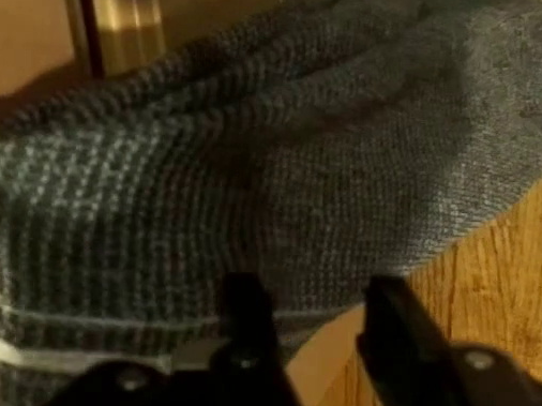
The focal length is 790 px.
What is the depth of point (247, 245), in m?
0.203
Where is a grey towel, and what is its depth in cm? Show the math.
Pixel: (325, 138)
Opposite edges: (192, 43), (322, 323)
Apparent span = sqrt((322 - 192)^2 + (323 - 43)^2) = 309 px
True span ≈ 9.1 cm
Depth = focal length * true span / apparent span = 790 * 9.1 / 309 = 23.3 cm
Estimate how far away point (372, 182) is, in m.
0.254
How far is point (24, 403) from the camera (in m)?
0.176
